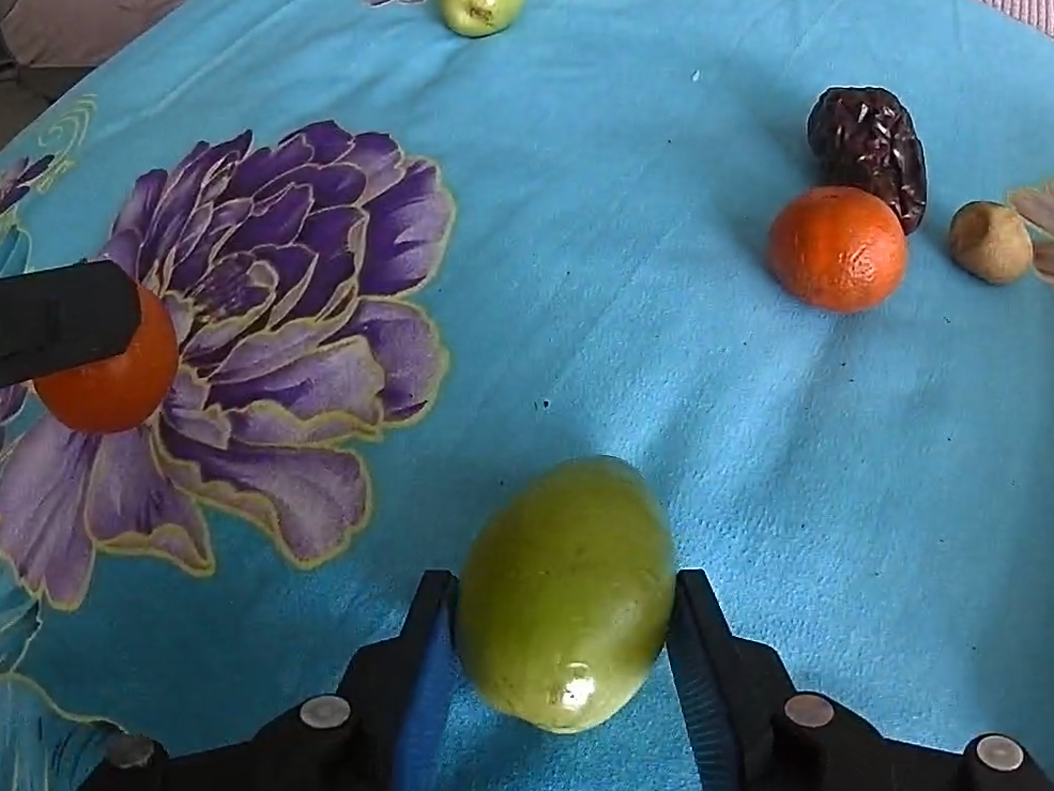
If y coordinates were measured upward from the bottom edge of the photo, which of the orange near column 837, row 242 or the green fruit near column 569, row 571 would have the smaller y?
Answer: the green fruit
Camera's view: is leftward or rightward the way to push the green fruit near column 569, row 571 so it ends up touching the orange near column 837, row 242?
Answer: rightward
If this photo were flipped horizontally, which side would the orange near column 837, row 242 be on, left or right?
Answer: left
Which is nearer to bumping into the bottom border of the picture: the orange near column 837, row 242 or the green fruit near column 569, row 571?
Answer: the green fruit
